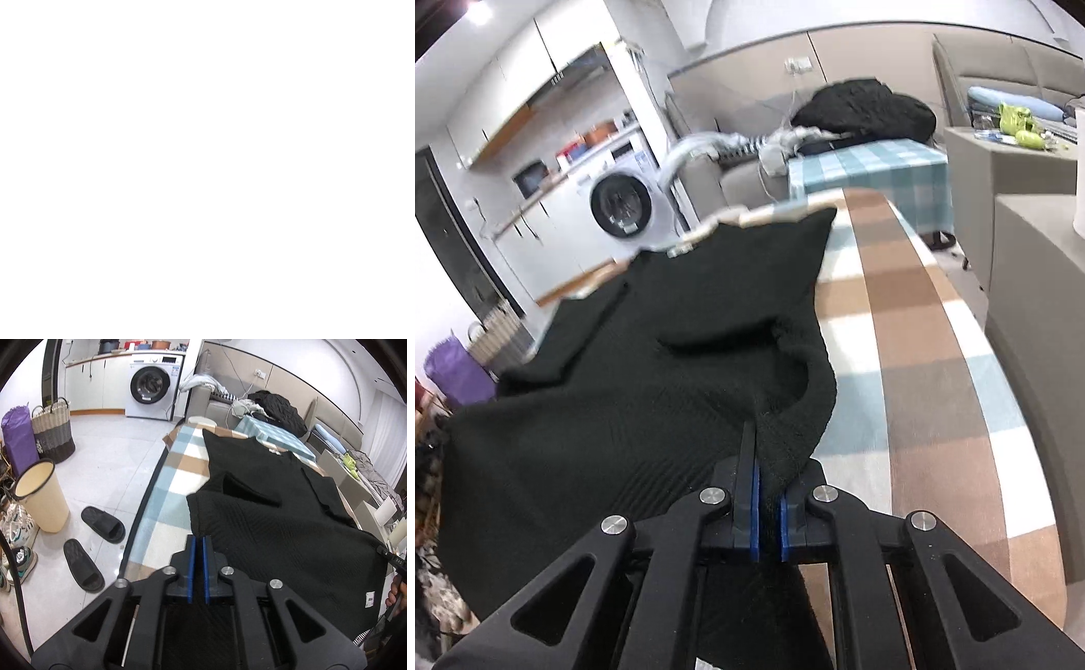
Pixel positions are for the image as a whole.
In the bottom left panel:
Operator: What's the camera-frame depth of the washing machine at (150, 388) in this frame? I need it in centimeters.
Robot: The depth is 170.3 centimeters.
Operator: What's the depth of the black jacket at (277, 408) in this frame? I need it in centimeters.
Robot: The depth is 159.7 centimeters.
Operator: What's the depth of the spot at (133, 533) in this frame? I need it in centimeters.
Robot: The depth is 77.0 centimeters.
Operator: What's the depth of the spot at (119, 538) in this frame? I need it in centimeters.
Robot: The depth is 70.8 centimeters.
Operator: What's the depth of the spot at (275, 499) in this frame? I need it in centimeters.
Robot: The depth is 30.0 centimeters.
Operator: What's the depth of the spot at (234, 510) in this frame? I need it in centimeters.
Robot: The depth is 22.0 centimeters.
